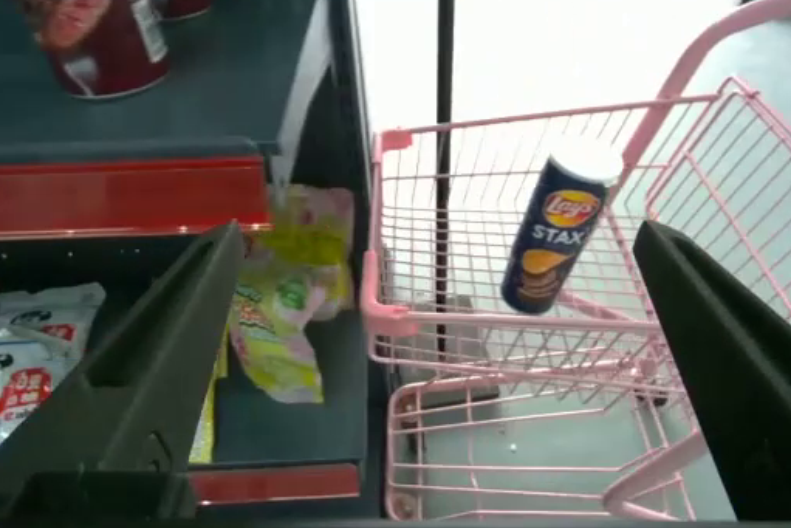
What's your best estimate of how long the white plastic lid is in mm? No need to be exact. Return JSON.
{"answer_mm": 63}
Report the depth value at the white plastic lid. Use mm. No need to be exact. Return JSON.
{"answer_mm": 460}
